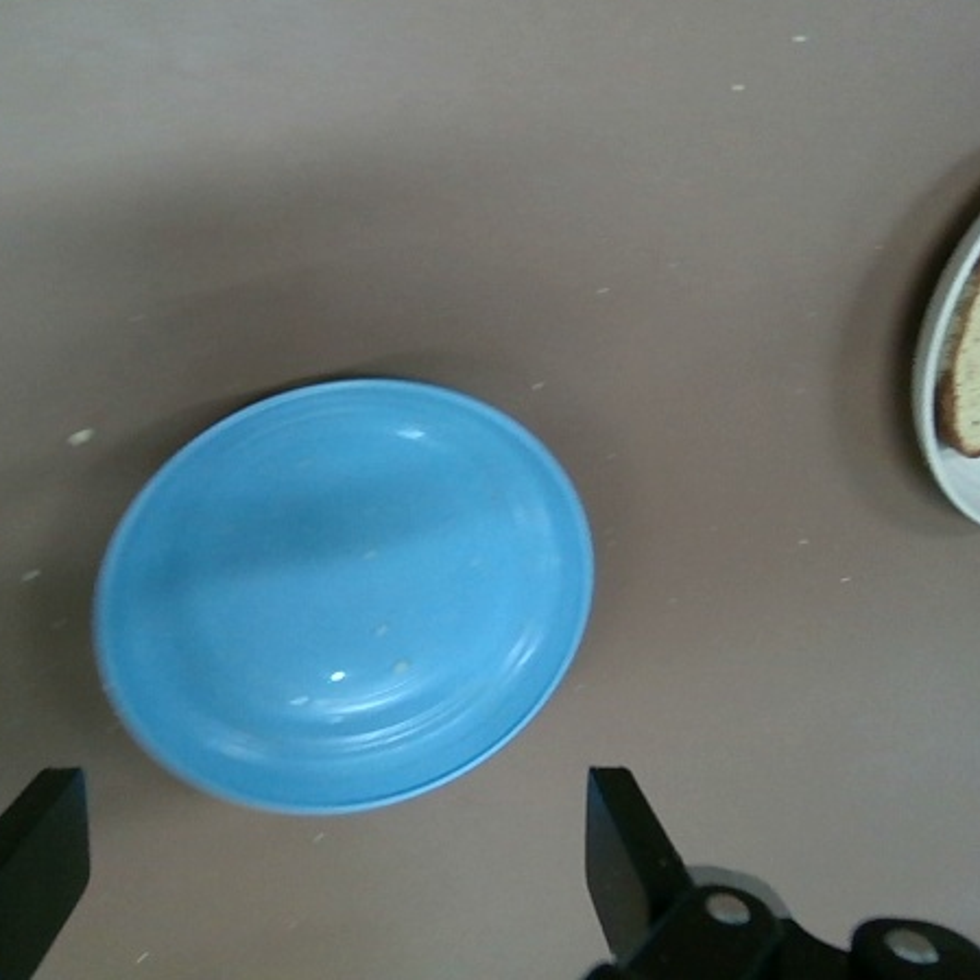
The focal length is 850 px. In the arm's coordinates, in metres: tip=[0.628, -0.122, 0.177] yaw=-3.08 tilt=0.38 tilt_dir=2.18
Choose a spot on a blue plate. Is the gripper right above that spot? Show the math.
Blue plate: at (341, 588)
Going straight down, the gripper lands at: (272, 452)
Error right in the image ≈ 0.024 m
Error up in the image ≈ -0.066 m
Image right, in the arm's axes = (cos(yaw), sin(yaw)) = (cos(-3.08), sin(-3.08)) = (-0.998, -0.062)
Image up, in the arm's axes = (-sin(yaw), cos(yaw)) = (0.062, -0.998)
Move = error right * image right + error up * image up = 0.024 * (-0.998, -0.062) + (-0.066) * (0.062, -0.998) = (-0.028, 0.064) m
New position = tip + move = (0.628, -0.122) + (-0.028, 0.064) = (0.600, -0.058) m
Length of the move = sqrt((-0.028)^2 + 0.064^2) = 0.070 m
Lined up (within 0.02 m)? 0.070 >= 0.02, so no
